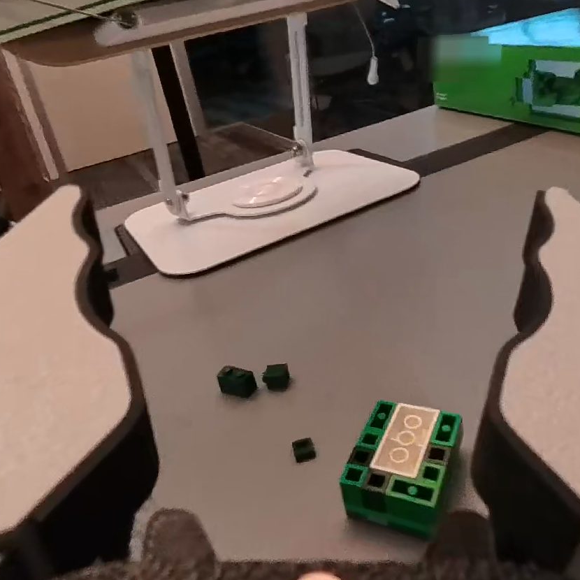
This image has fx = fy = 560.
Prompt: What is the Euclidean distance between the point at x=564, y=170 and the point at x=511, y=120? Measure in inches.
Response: It comes to 6.3 in.

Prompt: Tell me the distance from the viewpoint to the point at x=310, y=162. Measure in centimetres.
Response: Close to 51.8 cm.

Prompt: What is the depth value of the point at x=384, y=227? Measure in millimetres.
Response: Somewhere near 396 mm.

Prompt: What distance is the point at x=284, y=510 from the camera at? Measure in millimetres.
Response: Somewhere near 212 mm.

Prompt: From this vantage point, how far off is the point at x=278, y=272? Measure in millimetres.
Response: The camera is 368 mm from the point at x=278, y=272.

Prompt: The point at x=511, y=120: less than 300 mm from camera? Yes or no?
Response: No

